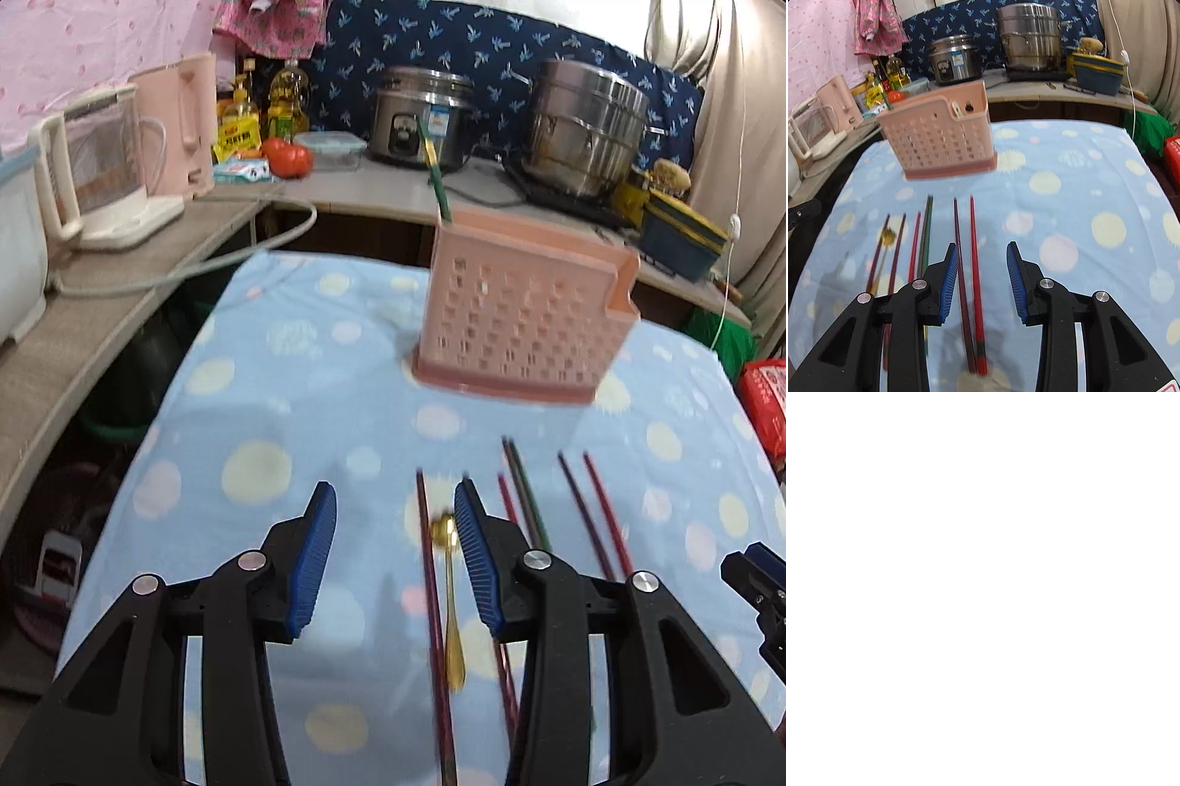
the spoon at x=888, y=237 observed depth:
26.1cm
foreground pick, the red chopstick at x=973, y=257 vs the point at x=1010, y=51:
the red chopstick at x=973, y=257
the point at x=1020, y=83 z distance from camera:
66.8cm
depth of the point at x=1055, y=229:
22.5cm
the red chopstick at x=973, y=257 to the spoon at x=888, y=237 straight line:
14.4cm
the point at x=1049, y=182 range from camera:
28.4cm
closer to camera (the point at x=1067, y=235 vs the point at x=1115, y=67):
the point at x=1067, y=235
